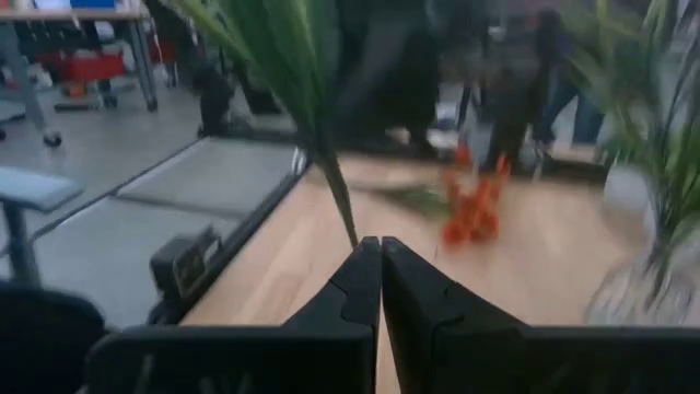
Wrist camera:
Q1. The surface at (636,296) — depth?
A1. 310 millimetres

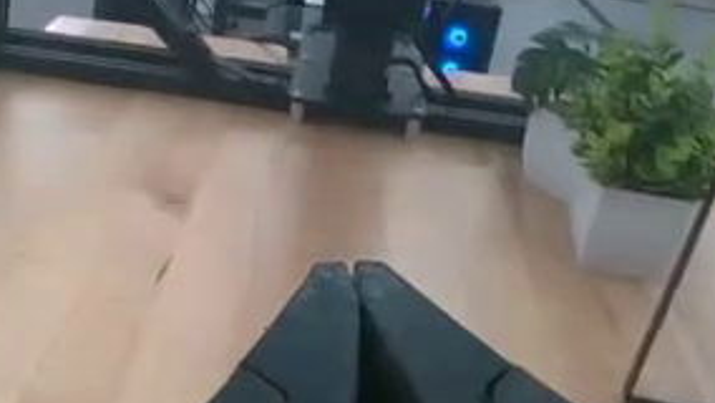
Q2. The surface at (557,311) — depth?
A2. 539 millimetres

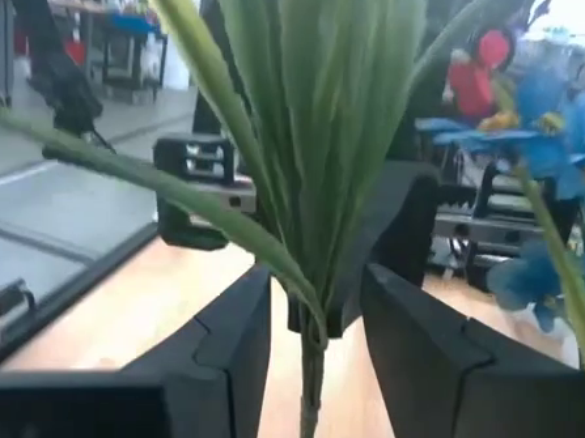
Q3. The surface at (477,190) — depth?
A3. 180 millimetres

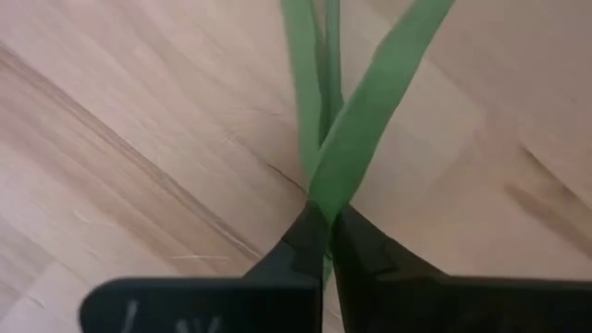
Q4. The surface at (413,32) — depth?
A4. 99 millimetres

